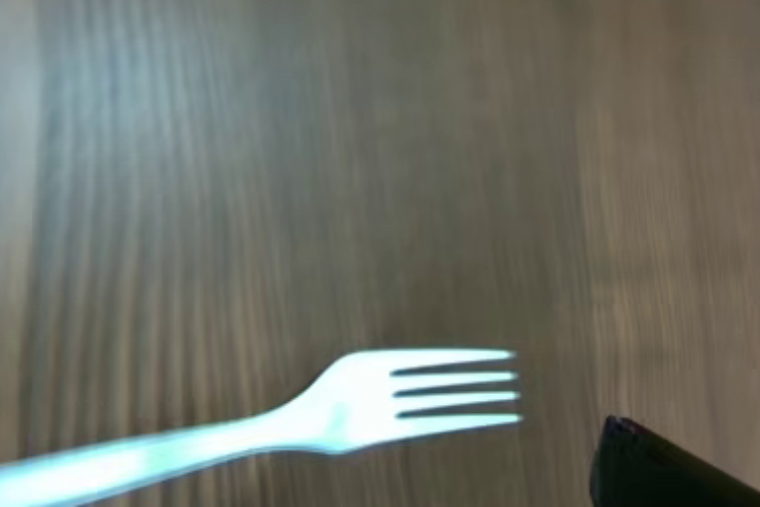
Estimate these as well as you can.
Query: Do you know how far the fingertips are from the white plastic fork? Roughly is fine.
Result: 10 cm in a straight line.
